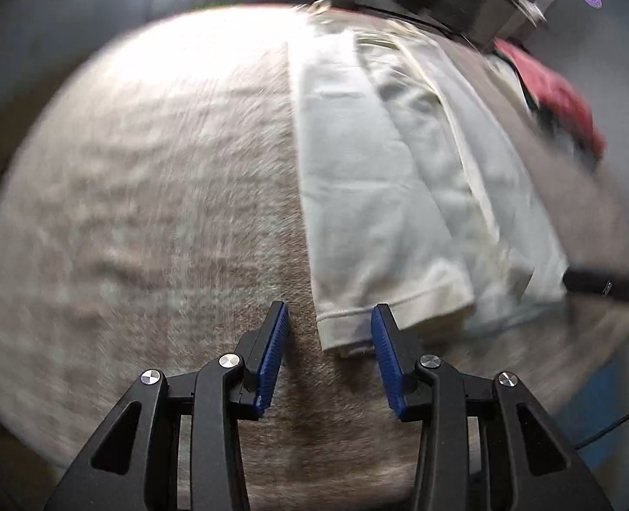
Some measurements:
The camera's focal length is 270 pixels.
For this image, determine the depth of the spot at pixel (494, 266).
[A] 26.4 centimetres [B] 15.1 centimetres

[B] 15.1 centimetres

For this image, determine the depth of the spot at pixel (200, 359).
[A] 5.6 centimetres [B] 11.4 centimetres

[B] 11.4 centimetres

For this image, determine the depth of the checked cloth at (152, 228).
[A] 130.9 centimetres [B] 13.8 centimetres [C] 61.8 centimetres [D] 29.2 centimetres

[B] 13.8 centimetres

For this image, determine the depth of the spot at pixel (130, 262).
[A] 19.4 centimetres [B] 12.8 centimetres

[B] 12.8 centimetres

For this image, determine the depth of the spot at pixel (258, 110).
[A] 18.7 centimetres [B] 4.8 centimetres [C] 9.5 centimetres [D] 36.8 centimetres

[A] 18.7 centimetres

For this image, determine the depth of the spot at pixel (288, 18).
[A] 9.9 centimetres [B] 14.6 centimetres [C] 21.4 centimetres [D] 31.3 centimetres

[D] 31.3 centimetres

